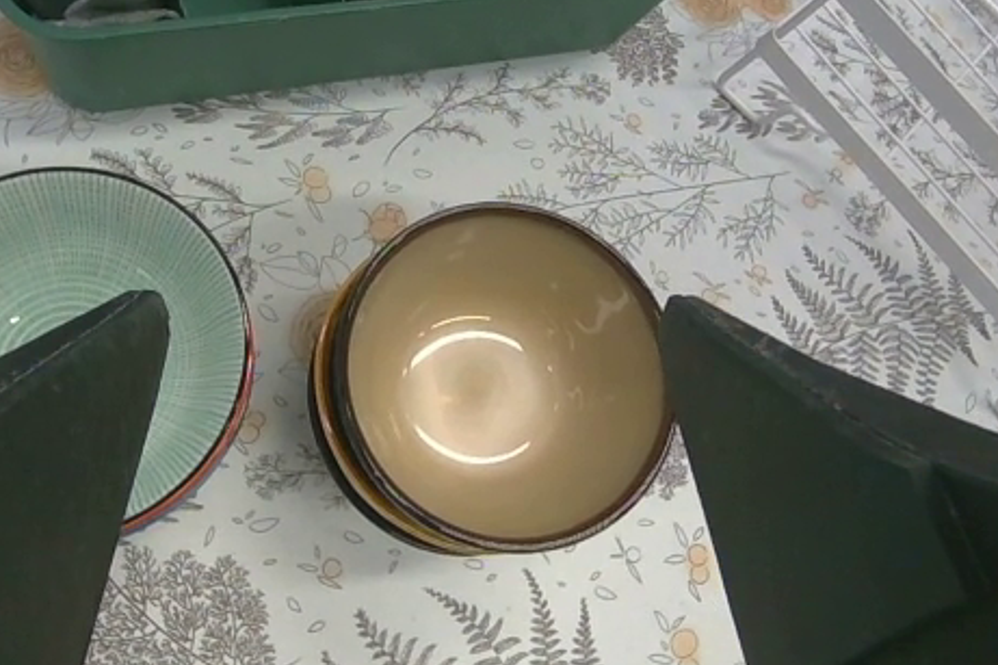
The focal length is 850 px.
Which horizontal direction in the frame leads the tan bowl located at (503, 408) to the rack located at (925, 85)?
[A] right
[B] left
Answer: [A]
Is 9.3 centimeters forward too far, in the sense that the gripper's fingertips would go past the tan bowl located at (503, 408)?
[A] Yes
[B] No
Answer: [A]
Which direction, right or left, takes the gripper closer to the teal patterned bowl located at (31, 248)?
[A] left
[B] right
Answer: [A]
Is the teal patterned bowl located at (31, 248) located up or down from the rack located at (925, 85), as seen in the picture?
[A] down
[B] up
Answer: [A]
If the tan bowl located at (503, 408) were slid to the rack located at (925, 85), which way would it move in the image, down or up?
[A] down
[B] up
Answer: [B]
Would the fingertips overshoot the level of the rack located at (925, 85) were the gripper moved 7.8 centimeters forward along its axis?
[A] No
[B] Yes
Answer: [A]
